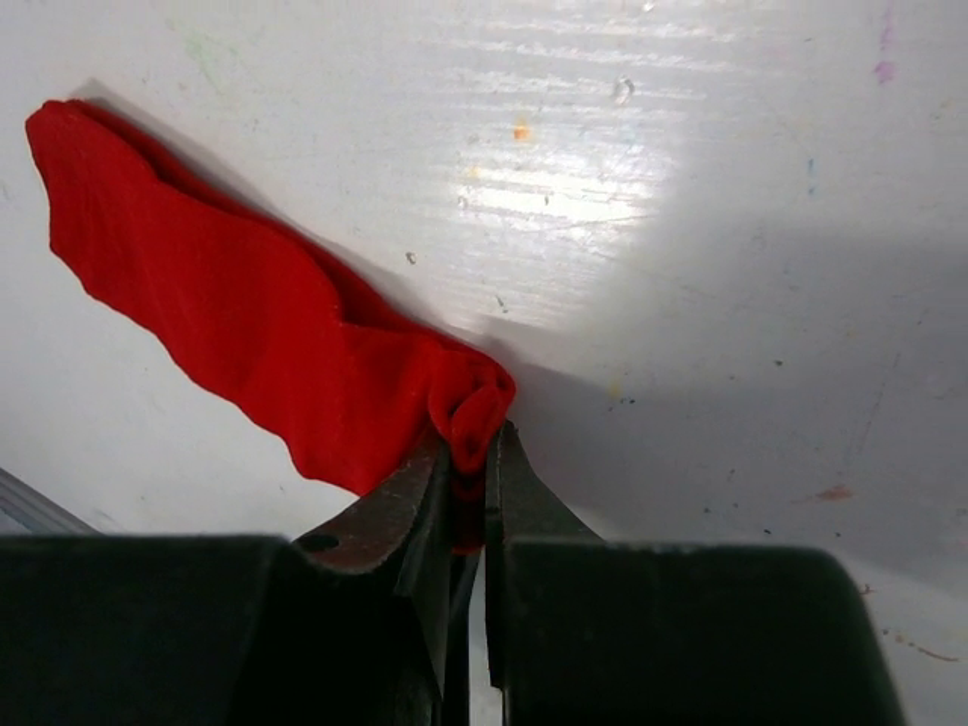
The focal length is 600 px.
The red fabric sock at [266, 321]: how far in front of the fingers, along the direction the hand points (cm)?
3.8

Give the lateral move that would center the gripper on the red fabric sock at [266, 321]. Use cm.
left: 6.2

